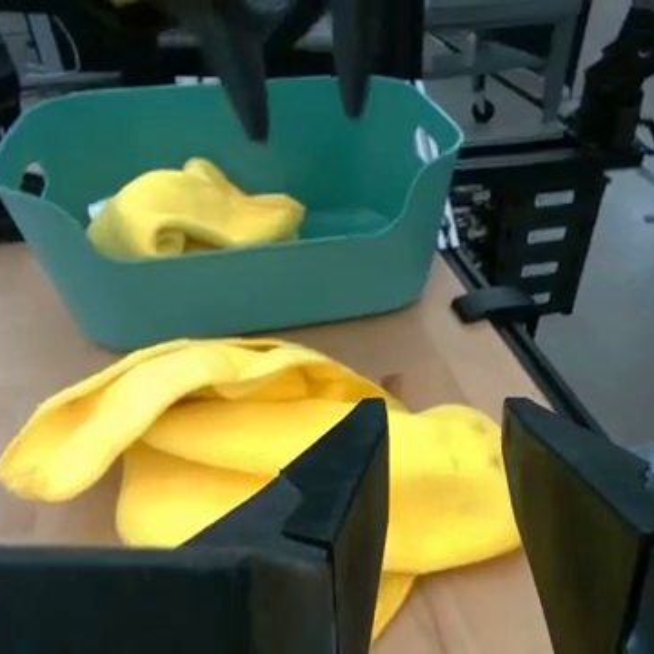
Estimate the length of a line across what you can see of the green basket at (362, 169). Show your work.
True span ≈ 24.0 cm
Edge pixels: (20, 229), (447, 186)
Span in pixels = √((447 − 20)² + (229 − 186)²) = 429 px
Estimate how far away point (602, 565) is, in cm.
6.8
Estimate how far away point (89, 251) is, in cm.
31.4
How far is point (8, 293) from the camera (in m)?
0.432
